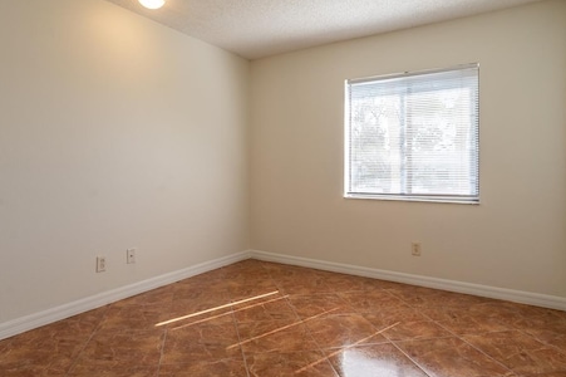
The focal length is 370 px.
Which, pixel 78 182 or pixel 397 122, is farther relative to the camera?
pixel 397 122

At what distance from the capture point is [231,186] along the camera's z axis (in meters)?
4.57

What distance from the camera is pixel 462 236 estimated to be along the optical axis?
354 cm

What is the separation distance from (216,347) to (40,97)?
218cm

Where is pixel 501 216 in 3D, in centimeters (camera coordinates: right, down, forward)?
(192, 24, 337)

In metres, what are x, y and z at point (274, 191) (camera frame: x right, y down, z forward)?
(-0.12, 0.03, 4.66)

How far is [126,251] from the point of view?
3.33 meters

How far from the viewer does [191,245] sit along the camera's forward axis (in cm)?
402

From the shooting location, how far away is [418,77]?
3.75 meters

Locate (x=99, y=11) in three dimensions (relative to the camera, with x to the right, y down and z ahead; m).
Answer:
(-1.54, -1.48, 3.03)

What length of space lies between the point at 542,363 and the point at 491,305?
3.25ft

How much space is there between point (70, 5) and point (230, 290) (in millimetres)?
2764

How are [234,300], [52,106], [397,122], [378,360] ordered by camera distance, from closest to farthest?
[378,360]
[52,106]
[234,300]
[397,122]

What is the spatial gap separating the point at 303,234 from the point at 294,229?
13cm

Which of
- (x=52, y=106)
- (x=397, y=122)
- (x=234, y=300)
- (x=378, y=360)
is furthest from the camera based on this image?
(x=397, y=122)

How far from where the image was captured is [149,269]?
11.7 ft

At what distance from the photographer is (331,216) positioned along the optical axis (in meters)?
4.27

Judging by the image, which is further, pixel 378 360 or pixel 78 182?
pixel 78 182

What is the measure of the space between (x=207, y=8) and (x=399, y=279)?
3.19 m

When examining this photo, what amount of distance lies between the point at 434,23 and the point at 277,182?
239 centimetres

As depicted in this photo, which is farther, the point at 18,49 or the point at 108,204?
the point at 108,204

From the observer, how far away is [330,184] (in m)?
4.26

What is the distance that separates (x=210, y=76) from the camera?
4221 mm
